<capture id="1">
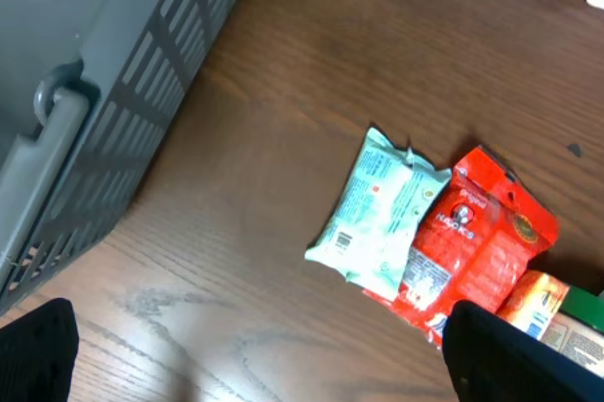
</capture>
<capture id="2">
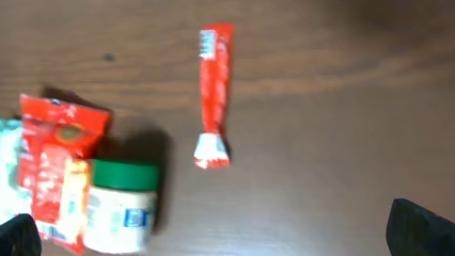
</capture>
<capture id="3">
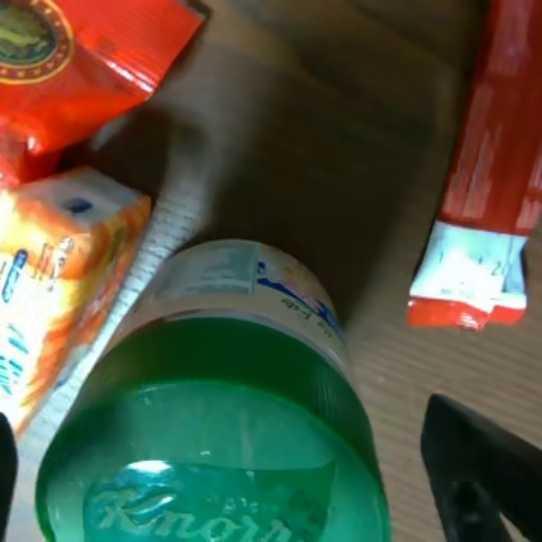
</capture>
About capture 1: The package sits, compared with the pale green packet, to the right in the photo.
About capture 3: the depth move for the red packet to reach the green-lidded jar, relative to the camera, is closer
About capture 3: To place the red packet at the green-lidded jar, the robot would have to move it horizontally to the left in the image.
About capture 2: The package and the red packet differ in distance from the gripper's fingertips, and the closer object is the red packet.
